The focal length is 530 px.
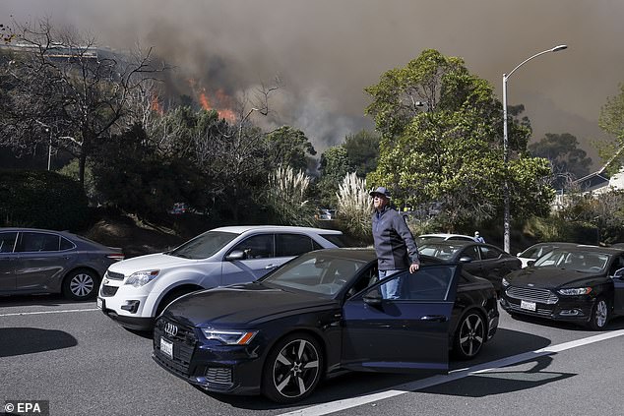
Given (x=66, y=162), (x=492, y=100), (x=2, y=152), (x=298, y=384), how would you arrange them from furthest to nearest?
1. (x=66, y=162)
2. (x=2, y=152)
3. (x=492, y=100)
4. (x=298, y=384)

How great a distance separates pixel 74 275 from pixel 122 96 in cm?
1054

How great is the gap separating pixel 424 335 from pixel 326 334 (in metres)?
1.00

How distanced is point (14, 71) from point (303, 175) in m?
10.5

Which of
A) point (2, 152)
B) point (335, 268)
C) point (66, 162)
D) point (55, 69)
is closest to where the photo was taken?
point (335, 268)

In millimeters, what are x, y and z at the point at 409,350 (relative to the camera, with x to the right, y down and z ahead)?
(937, 1366, 5043)

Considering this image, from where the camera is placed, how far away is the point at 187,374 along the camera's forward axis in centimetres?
450

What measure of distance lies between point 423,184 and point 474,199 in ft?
7.25

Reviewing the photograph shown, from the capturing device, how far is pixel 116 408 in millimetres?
4445

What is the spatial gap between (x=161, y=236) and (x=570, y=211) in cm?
2916

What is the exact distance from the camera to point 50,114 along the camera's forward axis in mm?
17141

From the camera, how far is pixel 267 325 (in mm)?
4492

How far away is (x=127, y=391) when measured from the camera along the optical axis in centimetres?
486

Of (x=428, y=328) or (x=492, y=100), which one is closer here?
(x=428, y=328)

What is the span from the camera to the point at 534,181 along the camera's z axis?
20.9m

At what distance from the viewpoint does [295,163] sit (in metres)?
65.6

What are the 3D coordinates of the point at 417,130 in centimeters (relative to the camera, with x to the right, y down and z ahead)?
(409, -300, 2034)

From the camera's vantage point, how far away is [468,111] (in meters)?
20.4

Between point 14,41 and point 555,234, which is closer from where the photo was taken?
point 14,41

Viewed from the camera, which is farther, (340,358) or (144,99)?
(144,99)

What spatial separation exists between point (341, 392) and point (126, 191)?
13.0m

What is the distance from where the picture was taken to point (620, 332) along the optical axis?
8.54 m

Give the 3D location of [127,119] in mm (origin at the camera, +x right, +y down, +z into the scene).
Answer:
(-7509, -3604, 21438)
